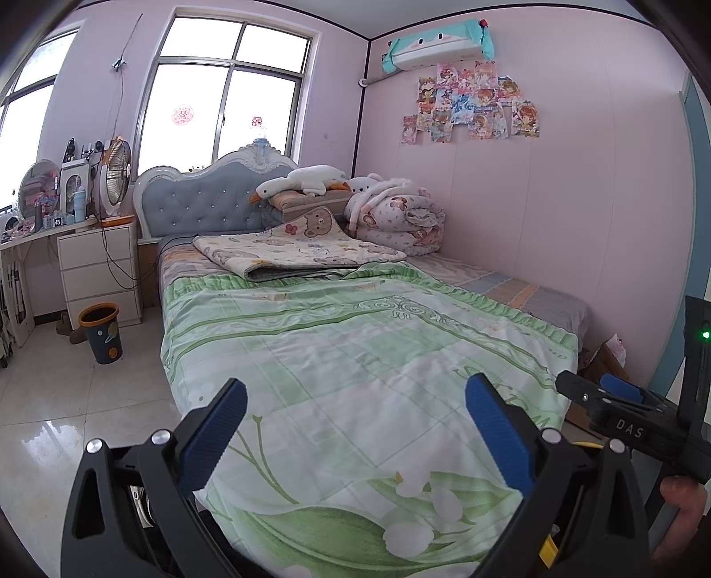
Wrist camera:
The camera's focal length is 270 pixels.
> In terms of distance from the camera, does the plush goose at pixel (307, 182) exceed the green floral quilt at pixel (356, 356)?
Yes.
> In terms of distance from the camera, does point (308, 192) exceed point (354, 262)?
Yes.
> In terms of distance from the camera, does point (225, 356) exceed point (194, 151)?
No.
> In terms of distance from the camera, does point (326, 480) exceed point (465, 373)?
No.
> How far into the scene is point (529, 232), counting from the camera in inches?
Approximately 58.4 inches.
